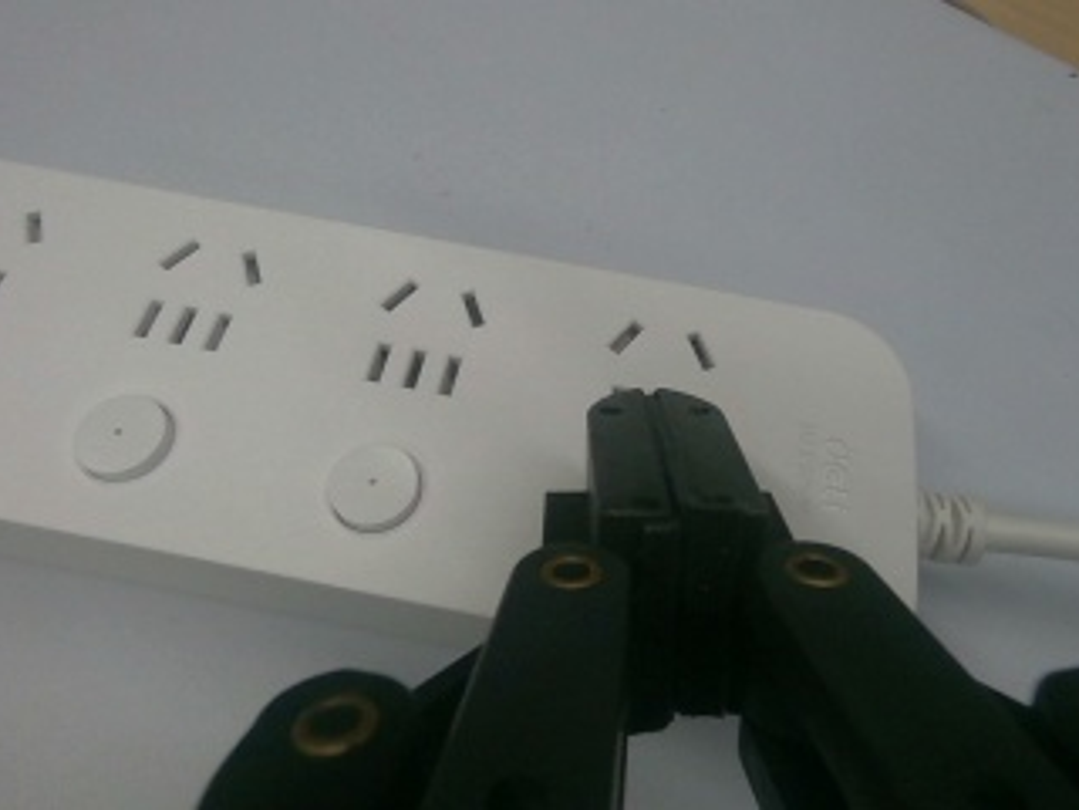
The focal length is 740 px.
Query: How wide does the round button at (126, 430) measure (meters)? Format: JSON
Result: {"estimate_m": 0.015}
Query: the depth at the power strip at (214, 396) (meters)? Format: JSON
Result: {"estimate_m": 0.122}
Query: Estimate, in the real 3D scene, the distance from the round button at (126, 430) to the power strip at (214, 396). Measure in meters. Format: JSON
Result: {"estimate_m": 0.014}
